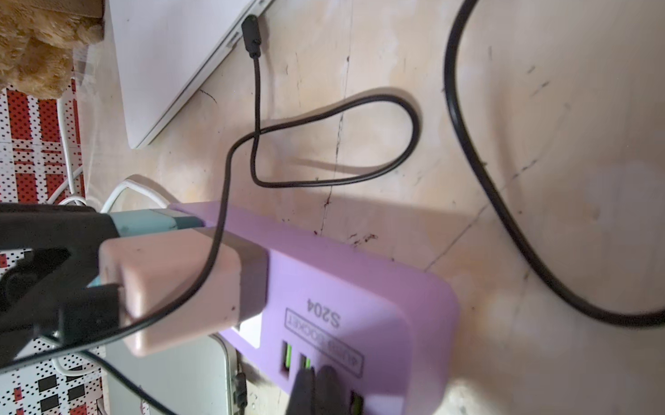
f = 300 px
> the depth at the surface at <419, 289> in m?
about 0.091 m
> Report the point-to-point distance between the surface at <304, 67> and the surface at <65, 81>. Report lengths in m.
about 0.425 m
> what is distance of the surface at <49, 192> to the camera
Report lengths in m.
about 0.452 m
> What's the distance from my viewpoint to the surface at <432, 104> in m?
about 0.103 m
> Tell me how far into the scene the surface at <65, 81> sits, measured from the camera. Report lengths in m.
about 0.378 m
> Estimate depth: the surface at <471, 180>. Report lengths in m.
about 0.096 m
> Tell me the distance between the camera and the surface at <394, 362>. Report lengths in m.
about 0.080 m
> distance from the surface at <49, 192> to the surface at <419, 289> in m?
about 0.603 m
